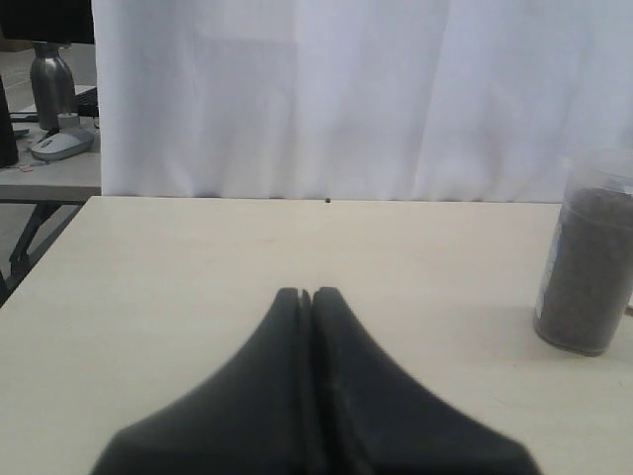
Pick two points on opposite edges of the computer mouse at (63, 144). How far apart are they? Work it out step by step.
Physical span ≈ 11.6 cm
Edges: (32, 155), (93, 134)
Span in the image = √((93 − 32)² + (155 − 134)²) = 65 px
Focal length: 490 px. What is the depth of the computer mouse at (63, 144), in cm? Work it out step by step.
Depth = focal length × physical span ÷ span in the image = 490 × 11.6 ÷ 65 = 87.4 cm
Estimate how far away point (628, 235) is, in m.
0.365
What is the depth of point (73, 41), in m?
0.781
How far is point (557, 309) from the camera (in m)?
0.424
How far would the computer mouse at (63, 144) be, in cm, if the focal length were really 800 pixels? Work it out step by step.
Depth = focal length × physical span ÷ span in the image = 800 × 11.6 ÷ 65 = 142.8 cm
